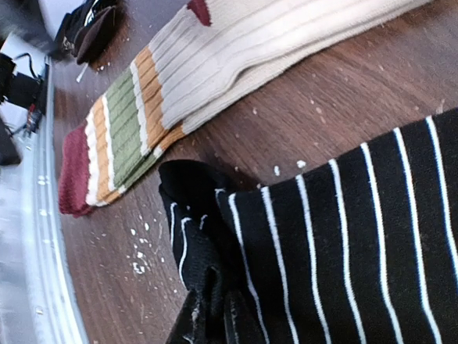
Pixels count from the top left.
The gap between the jaw tips and the banded sock at (345,258) is about 5.2 cm.
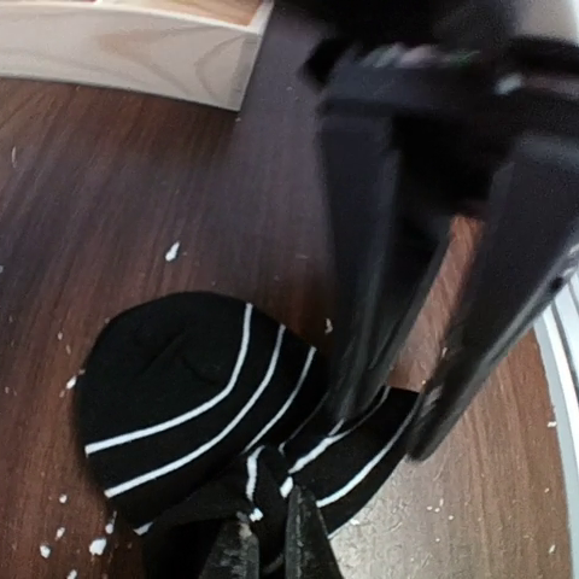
The gap between the jaw tips and the pale wooden compartment tray at (191,51) is about 20.6 cm.
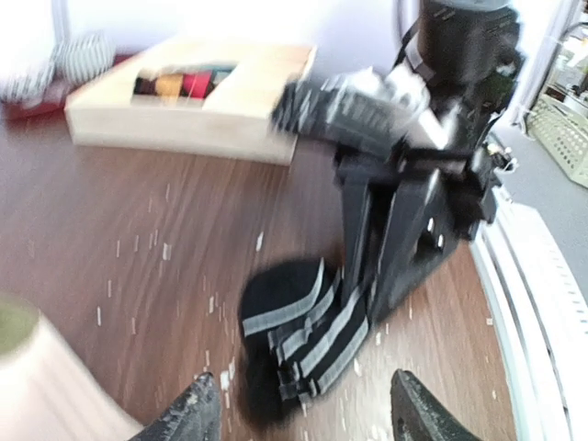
The gap between the jaw tips and the pale wooden compartment tray at (227,124) is about 24.8 cm.
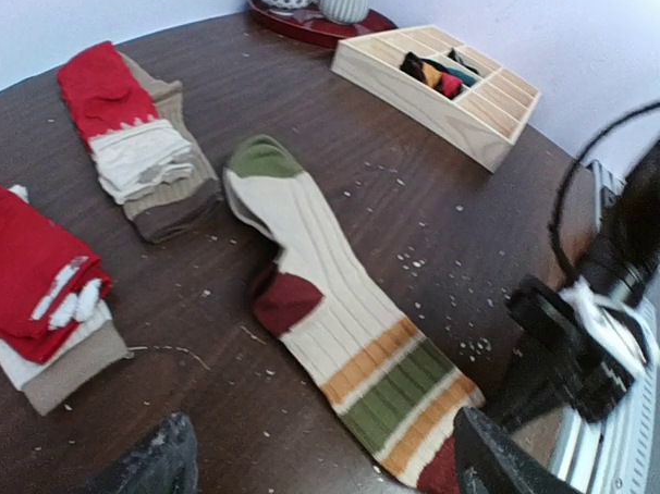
The gap between the jaw tips and the beige banded sock at (87,358) is about 16.8 cm.
